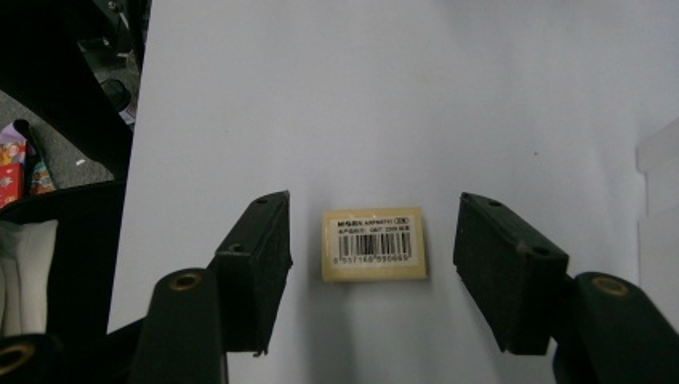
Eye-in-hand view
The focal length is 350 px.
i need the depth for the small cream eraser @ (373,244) 11.1 centimetres
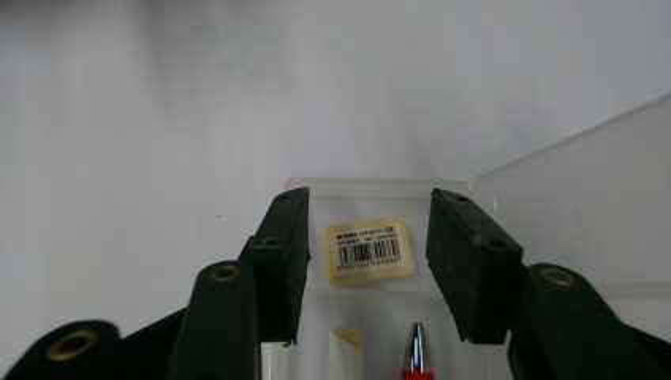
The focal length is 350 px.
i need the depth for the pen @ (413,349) 12.4 centimetres
